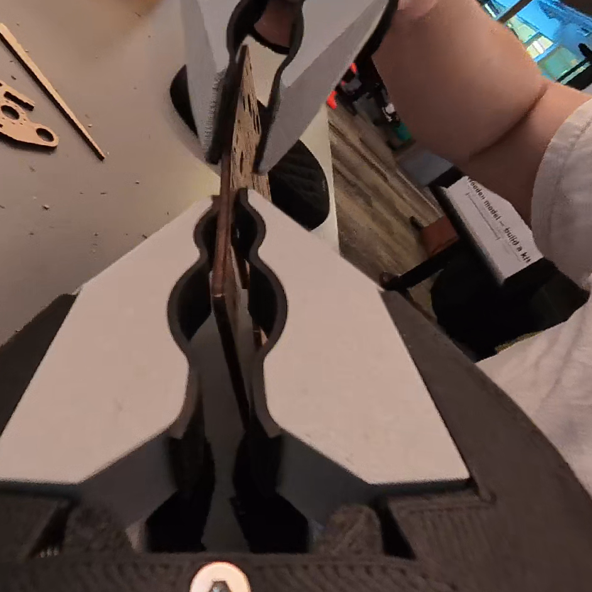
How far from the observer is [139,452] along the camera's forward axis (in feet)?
0.225

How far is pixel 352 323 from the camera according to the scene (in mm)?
91

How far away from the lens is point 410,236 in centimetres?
348.9

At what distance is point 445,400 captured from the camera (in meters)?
0.080

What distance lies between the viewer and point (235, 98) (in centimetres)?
14.4

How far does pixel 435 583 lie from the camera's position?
57mm

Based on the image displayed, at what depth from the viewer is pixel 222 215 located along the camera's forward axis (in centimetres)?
12.3

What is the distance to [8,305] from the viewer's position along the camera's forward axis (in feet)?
0.623
